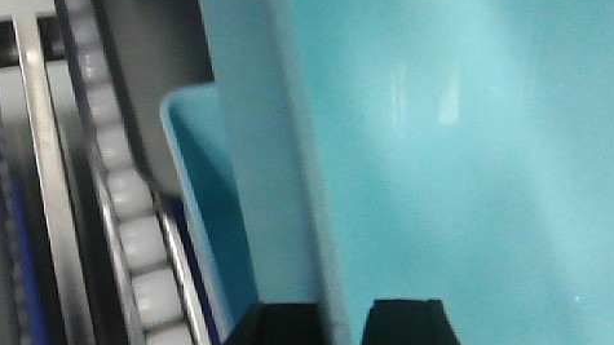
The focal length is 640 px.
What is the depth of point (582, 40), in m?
0.247
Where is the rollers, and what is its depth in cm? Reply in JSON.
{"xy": [144, 255], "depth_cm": 38.4}
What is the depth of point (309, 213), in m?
0.106
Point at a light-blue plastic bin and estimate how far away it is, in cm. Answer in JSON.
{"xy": [517, 138], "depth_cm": 23.3}
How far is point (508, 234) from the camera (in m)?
0.224
